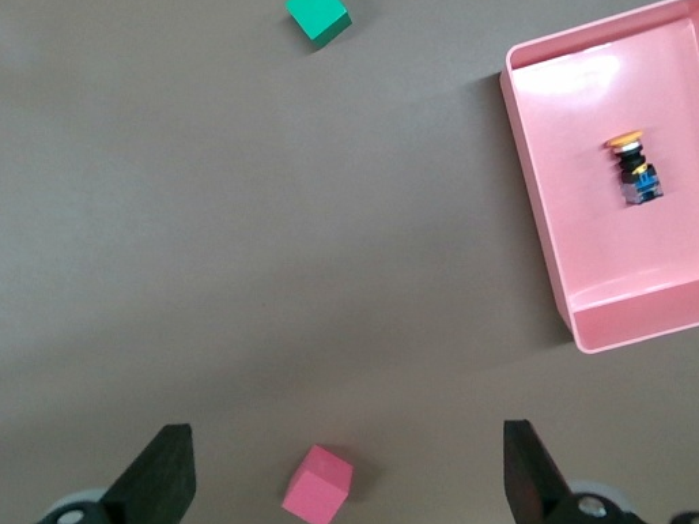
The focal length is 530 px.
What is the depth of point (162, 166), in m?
0.639
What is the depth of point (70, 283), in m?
0.670
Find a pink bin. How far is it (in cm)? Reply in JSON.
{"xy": [540, 195], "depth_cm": 53.2}
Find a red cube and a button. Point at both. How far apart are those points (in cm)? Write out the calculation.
Red cube: pixel (318, 486), depth ~ 62.6 cm
Button: pixel (637, 170), depth ~ 57.6 cm
Offset across the image ~ 51.4 cm
Depth offset = 62.6 - 57.6 = 5.0 cm
Total distance = sqrt(offset across the image**2 + depth offset**2) = sqrt(51.4**2 + 5.0**2) = 51.6 cm
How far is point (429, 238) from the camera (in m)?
0.637
